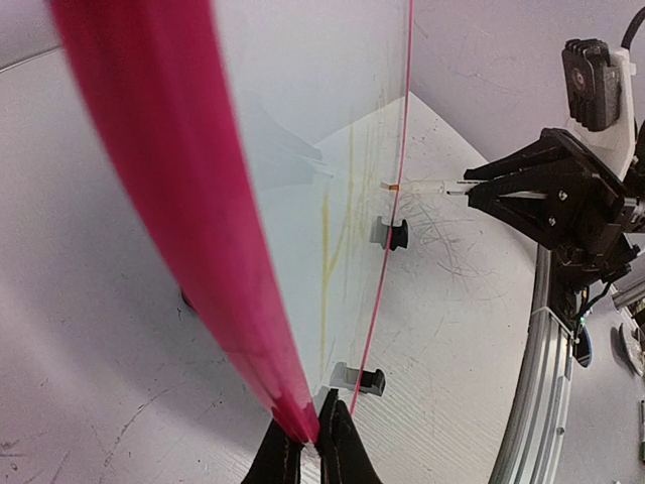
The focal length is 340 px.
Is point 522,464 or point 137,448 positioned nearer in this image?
point 137,448

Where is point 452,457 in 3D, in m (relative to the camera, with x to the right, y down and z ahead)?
(0.130, 0.207, 0.258)

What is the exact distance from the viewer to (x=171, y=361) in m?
0.21

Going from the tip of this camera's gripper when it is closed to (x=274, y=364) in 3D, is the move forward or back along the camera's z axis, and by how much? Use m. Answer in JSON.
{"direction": "back", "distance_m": 0.041}

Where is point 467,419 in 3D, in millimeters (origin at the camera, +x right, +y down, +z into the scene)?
(154, 184, 286)

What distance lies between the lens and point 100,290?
0.22m

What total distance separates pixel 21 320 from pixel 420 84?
2.394 feet

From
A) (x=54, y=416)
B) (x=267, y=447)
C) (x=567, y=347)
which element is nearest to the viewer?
(x=267, y=447)

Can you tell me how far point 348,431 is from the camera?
0.07 metres

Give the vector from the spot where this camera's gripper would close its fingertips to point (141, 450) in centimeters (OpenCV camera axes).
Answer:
(-11.2, 8.7, 8.0)

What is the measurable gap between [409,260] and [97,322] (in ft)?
1.00

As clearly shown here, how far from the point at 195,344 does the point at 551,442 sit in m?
0.42

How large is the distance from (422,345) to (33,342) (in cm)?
33.2

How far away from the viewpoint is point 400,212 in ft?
1.32

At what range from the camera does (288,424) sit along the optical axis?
67mm

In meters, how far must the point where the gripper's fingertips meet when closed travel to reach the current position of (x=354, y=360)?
0.19

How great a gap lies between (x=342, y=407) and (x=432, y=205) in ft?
1.31

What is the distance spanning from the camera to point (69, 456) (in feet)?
0.49

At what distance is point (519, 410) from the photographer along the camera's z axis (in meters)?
0.31

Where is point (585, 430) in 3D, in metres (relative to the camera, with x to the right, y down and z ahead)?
(0.407, 0.291, 0.344)

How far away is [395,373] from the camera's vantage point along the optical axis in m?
0.28

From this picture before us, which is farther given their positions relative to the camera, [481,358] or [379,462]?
[481,358]

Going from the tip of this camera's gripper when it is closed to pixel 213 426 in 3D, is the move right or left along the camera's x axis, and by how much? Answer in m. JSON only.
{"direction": "left", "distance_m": 0.069}

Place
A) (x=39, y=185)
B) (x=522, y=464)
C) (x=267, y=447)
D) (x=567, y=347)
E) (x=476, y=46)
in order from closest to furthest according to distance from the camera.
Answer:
(x=267, y=447) < (x=39, y=185) < (x=522, y=464) < (x=567, y=347) < (x=476, y=46)

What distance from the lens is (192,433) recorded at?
0.639ft

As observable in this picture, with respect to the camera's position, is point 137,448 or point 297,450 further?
point 137,448

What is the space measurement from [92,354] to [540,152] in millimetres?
334
